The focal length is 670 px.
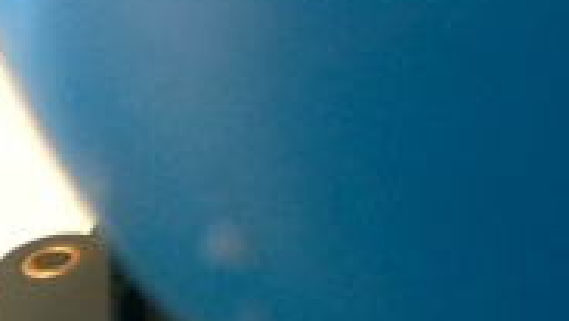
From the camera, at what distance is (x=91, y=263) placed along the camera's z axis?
3.34 inches

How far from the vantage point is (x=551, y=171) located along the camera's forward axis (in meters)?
0.05

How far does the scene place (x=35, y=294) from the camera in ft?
0.26

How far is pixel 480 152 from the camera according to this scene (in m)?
0.05

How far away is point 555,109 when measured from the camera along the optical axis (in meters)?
0.05
